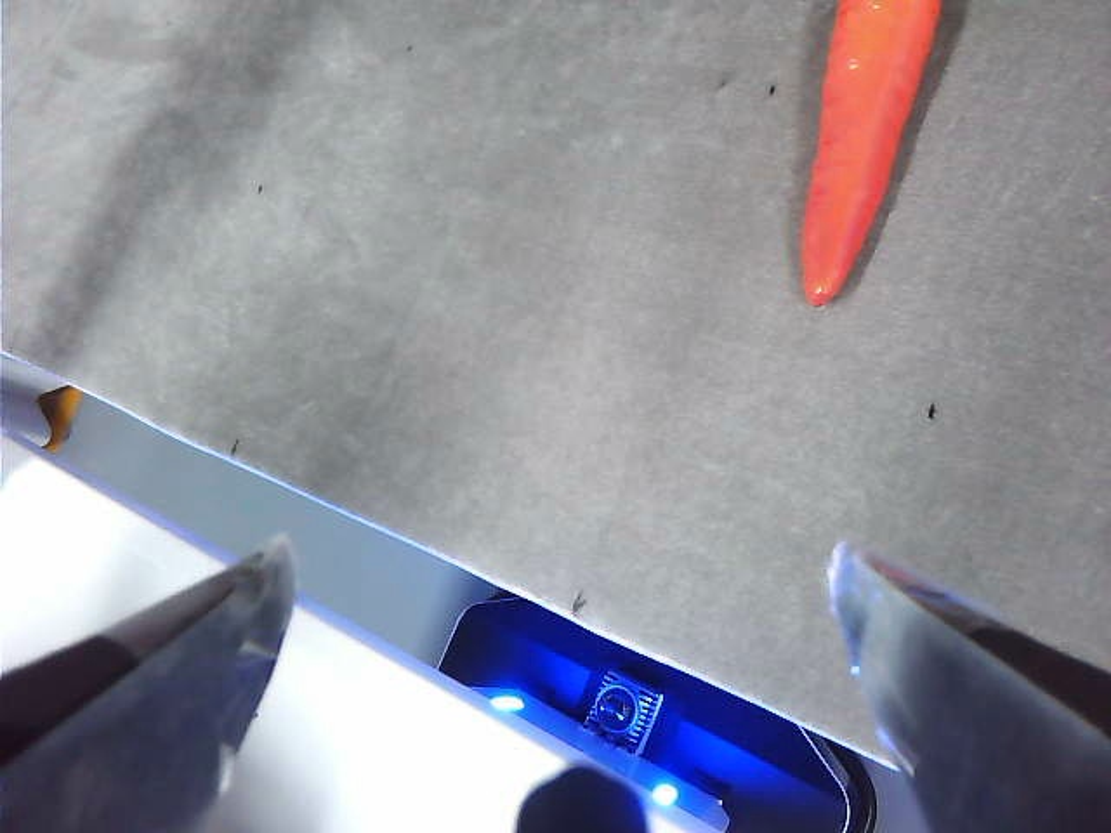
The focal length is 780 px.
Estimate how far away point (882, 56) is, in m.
0.310
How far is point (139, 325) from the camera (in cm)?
47.9
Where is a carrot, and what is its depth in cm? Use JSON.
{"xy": [880, 39], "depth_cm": 31.0}
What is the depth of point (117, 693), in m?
0.085
